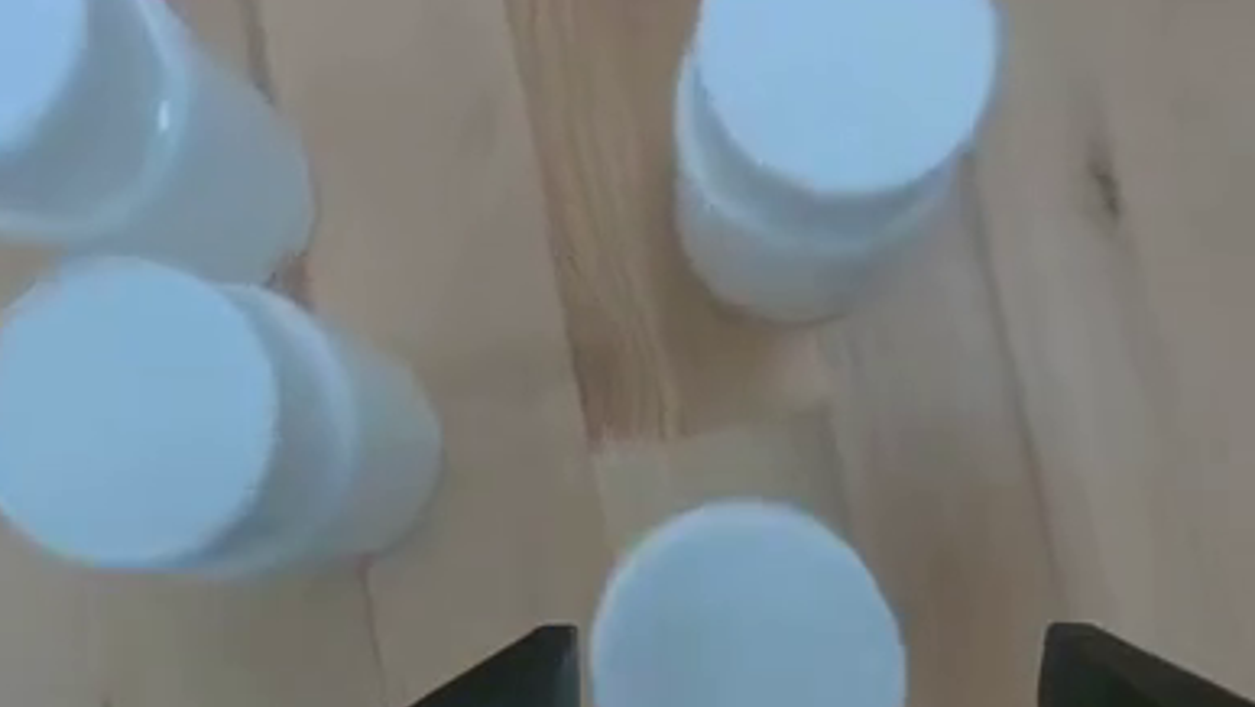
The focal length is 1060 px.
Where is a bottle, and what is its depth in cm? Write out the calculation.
Pixel: (835, 82)
Opposite edges: (686, 61), (960, 153)
Apparent size = √((960 - 686)² + (153 - 61)²) = 289 px
Real size ≈ 3.3 cm
Depth = focal length · real size / apparent size = 1060 · 3.3 / 289 = 12.1 cm
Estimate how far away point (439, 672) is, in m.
0.188
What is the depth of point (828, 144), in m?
0.121
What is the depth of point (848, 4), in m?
0.121
